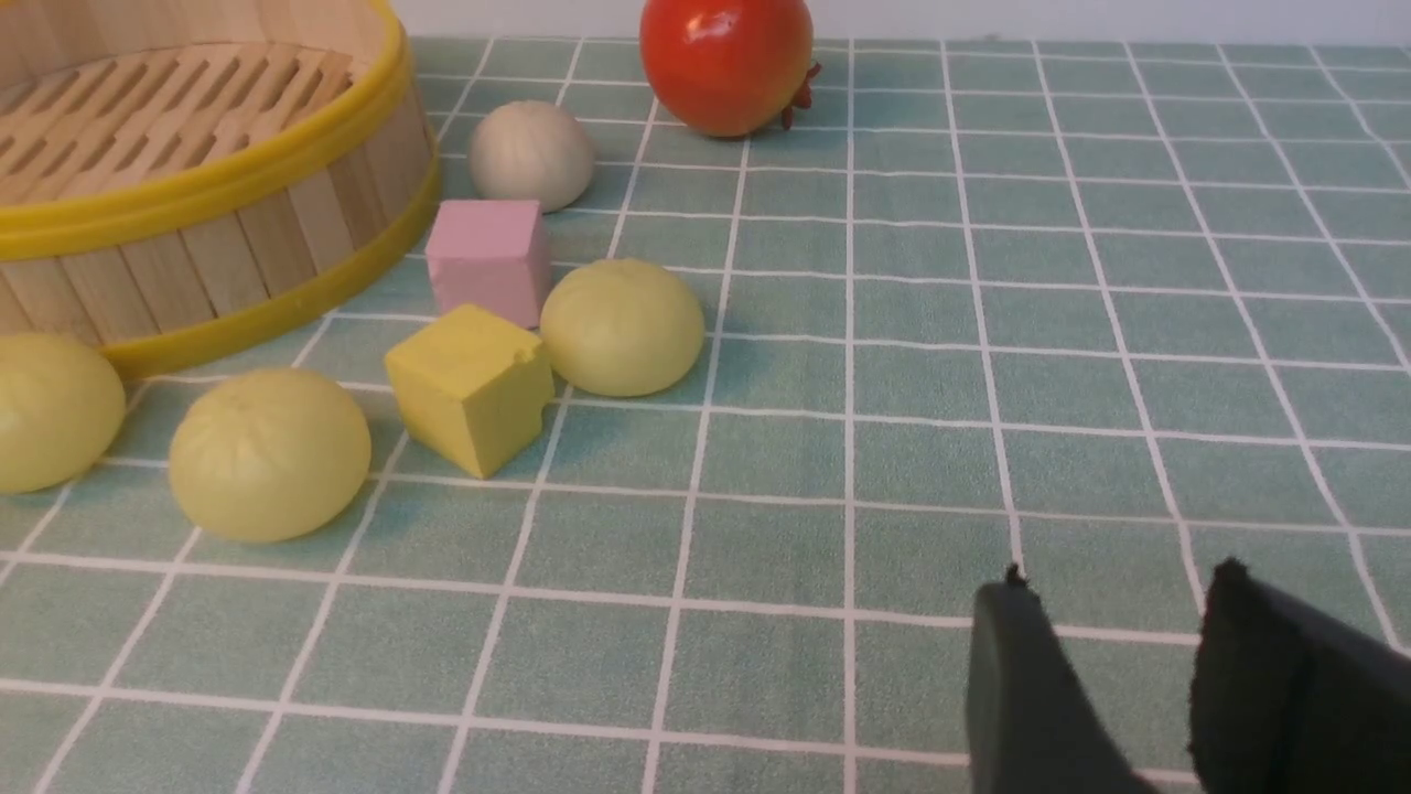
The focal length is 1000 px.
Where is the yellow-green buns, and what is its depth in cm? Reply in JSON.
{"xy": [623, 326], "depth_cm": 31.7}
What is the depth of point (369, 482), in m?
0.31
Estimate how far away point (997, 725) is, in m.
0.08
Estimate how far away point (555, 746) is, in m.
0.25
